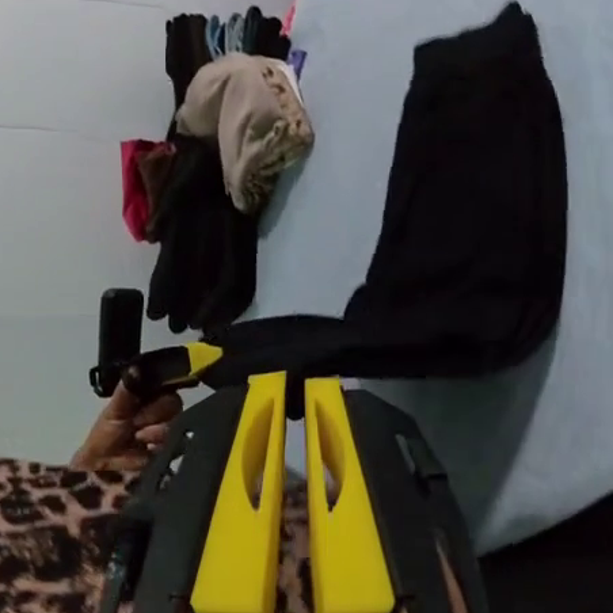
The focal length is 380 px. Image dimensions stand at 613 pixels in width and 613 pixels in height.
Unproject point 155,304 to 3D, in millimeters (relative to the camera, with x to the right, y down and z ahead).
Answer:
(-441, -19, 1078)

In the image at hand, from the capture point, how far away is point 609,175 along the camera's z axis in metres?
0.282

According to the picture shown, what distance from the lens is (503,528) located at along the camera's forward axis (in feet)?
1.015

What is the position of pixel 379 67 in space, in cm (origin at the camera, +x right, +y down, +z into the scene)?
(13.0, -44.4, 64.1)

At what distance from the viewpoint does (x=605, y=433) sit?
0.826 feet

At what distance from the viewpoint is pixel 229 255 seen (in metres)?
0.955

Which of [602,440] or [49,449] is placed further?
[49,449]

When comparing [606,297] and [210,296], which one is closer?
[606,297]

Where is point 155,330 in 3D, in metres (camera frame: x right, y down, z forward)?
(-0.528, 0.067, 1.278)

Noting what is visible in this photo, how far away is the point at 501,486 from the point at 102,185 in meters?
1.436

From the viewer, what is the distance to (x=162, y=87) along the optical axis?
1.341 m

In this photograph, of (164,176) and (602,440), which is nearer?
(602,440)

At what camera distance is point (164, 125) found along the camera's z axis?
4.422 ft

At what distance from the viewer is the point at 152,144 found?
1.101m

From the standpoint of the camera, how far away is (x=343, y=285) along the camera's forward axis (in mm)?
631

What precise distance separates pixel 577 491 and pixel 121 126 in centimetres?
159.6

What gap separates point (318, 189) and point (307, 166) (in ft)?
0.332

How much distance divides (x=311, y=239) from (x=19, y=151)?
3.743ft

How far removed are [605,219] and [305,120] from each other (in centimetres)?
68.1

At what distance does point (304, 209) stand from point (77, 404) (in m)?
1.041

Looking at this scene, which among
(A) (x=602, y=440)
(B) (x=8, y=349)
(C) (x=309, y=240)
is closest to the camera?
(A) (x=602, y=440)

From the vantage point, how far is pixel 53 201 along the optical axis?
3.787ft

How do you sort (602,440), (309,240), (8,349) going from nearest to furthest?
1. (602,440)
2. (309,240)
3. (8,349)
